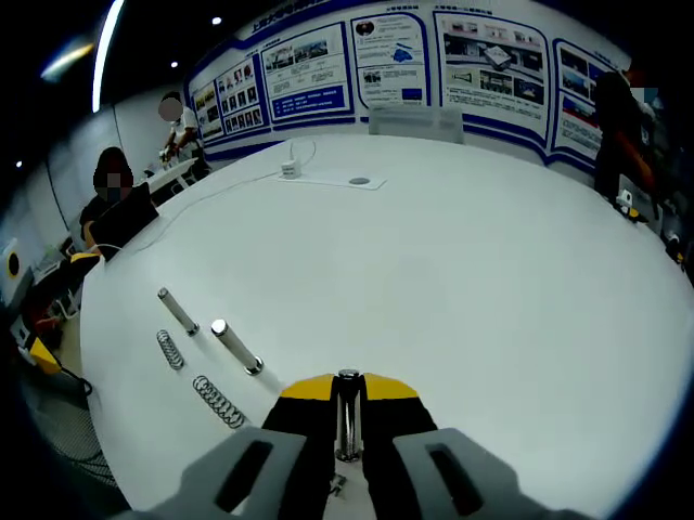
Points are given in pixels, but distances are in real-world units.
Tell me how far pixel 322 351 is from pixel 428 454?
0.13m

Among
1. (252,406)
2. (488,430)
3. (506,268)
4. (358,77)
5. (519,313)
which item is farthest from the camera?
(358,77)

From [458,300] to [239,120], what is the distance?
361.7 centimetres

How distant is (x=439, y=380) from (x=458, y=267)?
128 millimetres

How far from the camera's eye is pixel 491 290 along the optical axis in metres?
0.20

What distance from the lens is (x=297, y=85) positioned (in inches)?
72.58

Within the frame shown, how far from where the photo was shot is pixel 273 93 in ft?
6.62

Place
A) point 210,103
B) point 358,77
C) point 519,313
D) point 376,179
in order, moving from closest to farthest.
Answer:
point 519,313 < point 376,179 < point 358,77 < point 210,103

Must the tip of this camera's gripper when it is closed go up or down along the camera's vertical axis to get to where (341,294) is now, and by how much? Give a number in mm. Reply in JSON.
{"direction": "up", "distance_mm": 38}

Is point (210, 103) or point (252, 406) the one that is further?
point (210, 103)

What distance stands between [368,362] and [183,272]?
282 millimetres

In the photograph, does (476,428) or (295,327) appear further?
(295,327)

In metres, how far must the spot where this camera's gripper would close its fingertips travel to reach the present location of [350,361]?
0.04

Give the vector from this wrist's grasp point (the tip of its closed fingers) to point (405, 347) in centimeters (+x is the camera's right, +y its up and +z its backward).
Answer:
(3.7, 0.1, -4.0)

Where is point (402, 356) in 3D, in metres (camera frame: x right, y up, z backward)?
(0.039, -0.066, -0.160)

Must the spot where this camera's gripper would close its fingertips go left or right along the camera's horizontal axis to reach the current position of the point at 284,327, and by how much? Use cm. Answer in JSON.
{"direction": "left", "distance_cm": 6.2}

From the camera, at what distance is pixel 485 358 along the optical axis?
0.15m

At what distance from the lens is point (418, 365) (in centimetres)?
15.2

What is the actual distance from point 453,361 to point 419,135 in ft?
3.20

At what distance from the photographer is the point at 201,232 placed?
34.9 cm

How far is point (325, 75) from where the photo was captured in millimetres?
1659

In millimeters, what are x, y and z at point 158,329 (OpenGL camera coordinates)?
(-225, -72, -190)

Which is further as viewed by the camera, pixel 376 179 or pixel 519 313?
pixel 376 179

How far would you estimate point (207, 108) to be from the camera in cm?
256.1

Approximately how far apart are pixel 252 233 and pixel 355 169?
11.65 inches

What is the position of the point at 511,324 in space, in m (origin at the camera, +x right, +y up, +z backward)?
(0.144, -0.050, -0.164)

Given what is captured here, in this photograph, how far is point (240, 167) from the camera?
70.5 centimetres
